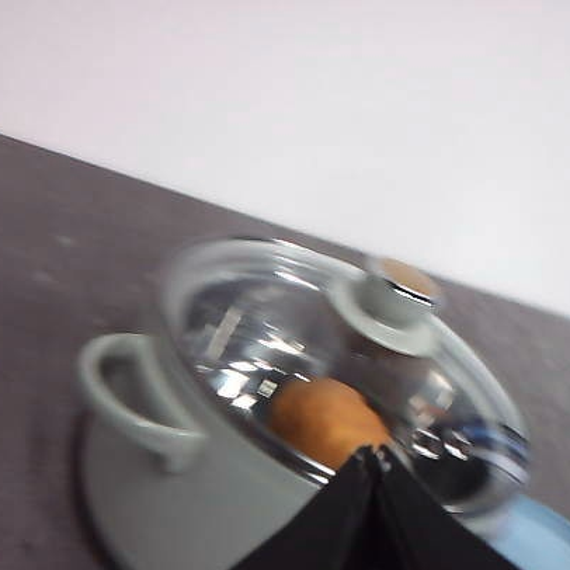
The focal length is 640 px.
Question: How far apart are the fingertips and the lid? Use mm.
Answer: 234 millimetres.

